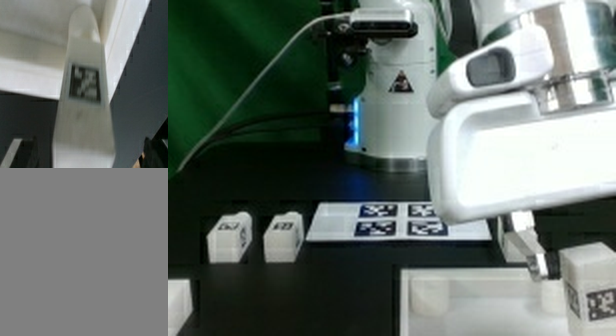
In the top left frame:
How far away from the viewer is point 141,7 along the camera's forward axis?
11.2cm

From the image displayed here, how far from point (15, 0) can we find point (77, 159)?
4.38 inches

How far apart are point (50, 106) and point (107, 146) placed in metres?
0.150

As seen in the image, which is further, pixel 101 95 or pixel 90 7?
pixel 90 7

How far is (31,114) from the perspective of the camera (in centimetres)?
20.6

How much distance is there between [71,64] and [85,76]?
1.2 centimetres

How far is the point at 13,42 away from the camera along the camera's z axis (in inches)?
5.29

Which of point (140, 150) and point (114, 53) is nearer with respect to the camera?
point (114, 53)

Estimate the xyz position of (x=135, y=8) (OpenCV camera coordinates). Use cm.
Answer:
(4.6, -3.8, 11.2)

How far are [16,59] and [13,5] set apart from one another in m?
0.031

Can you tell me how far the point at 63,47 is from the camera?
0.502 feet

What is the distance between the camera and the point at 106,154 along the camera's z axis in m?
0.066

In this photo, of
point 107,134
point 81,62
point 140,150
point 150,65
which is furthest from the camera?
point 140,150

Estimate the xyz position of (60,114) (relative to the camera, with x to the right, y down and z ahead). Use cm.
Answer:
(-1.3, 1.0, 7.1)

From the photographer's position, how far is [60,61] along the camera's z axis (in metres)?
0.142

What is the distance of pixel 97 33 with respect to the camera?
0.123 meters

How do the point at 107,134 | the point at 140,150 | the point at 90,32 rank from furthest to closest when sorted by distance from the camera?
the point at 140,150
the point at 90,32
the point at 107,134

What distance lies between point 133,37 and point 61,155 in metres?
0.097

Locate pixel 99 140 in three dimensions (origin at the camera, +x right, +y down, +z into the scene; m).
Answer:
(0.008, 0.017, 0.068)

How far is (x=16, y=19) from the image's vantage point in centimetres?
13.4

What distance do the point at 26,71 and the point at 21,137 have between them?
127 millimetres

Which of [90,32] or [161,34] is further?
[161,34]

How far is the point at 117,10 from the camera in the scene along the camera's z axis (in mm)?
112
